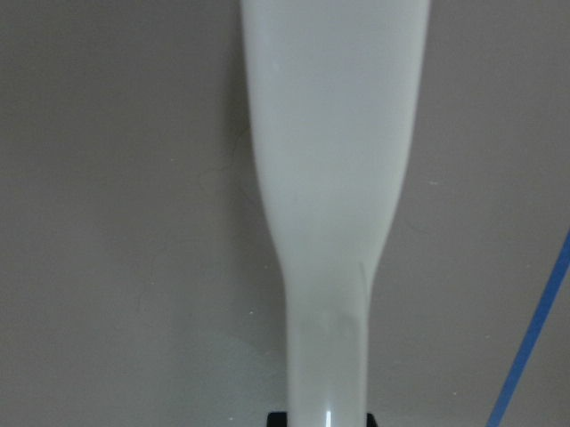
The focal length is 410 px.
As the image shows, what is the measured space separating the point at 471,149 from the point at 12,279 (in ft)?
1.05

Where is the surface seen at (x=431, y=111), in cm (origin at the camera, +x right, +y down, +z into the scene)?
(8.7, -6.0, 24.6)

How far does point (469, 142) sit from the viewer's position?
25.3 centimetres

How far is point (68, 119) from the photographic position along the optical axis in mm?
248

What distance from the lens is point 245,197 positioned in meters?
0.27

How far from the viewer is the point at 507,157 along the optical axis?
0.839 ft

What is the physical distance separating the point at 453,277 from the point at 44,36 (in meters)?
0.30

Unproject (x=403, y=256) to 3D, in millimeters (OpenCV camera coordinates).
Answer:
(80, 30, 280)

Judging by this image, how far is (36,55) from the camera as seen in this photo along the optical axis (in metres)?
0.23

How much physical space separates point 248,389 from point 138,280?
0.398ft

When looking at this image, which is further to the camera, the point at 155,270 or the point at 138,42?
the point at 155,270

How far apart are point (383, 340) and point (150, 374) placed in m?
0.18

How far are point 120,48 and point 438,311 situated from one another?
0.27m

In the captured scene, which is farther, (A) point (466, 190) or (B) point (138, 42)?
(A) point (466, 190)

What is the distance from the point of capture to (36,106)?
0.803 feet

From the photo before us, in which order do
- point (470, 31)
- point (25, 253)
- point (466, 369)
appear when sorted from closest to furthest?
point (470, 31) → point (25, 253) → point (466, 369)

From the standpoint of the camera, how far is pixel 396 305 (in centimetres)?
29.4

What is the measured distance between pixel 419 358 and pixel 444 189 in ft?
0.44

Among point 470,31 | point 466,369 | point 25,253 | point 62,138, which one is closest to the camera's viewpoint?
point 470,31

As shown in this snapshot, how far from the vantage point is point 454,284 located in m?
0.29

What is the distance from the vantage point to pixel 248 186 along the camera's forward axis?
263mm

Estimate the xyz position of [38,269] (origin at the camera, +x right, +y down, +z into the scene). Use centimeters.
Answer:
(-17.1, 3.9, 28.4)

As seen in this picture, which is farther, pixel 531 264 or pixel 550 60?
pixel 531 264
